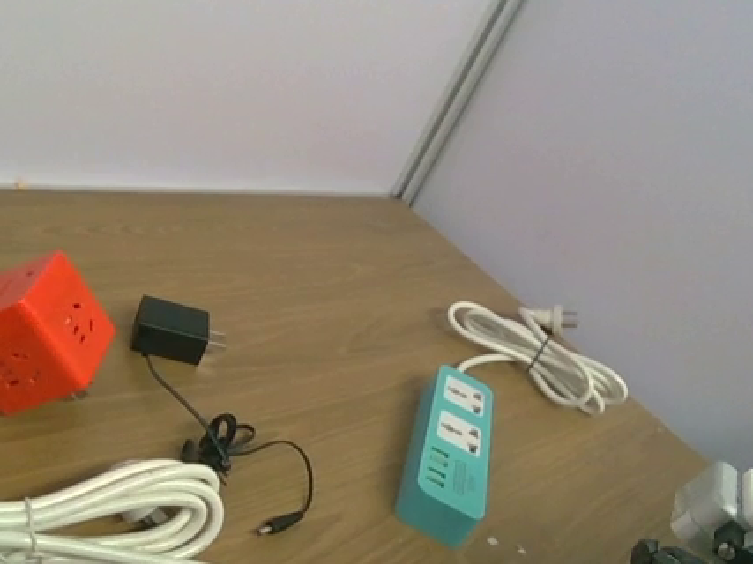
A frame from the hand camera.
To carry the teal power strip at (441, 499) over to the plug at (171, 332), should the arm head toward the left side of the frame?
Yes.
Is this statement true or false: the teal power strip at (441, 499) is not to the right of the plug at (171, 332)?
False.
